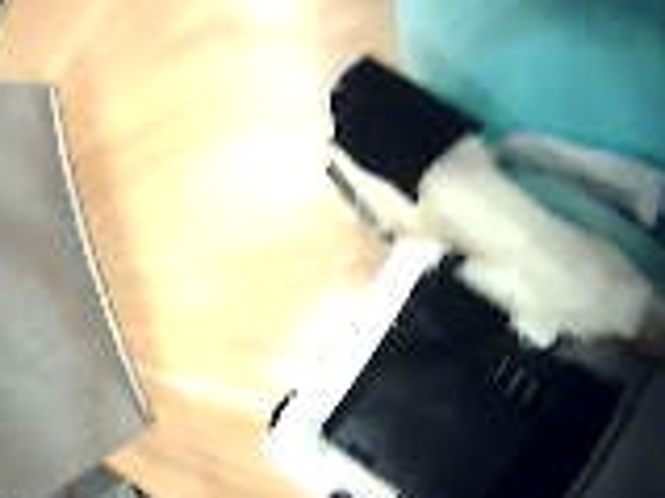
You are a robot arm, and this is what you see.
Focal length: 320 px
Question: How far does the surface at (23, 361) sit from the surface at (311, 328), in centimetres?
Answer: 19.3 centimetres

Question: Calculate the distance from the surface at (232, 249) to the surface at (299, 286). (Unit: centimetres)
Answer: 3.8 centimetres

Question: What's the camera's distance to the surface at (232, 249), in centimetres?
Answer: 14.2 centimetres

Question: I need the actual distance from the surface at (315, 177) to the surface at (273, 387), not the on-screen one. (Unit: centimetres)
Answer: 10.3 centimetres

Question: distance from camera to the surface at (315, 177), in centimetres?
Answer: 11.9 centimetres

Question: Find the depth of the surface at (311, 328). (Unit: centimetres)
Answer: 13.3 centimetres

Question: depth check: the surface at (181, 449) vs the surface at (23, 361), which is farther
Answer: the surface at (181, 449)

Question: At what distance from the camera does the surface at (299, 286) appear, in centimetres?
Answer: 13.1 centimetres

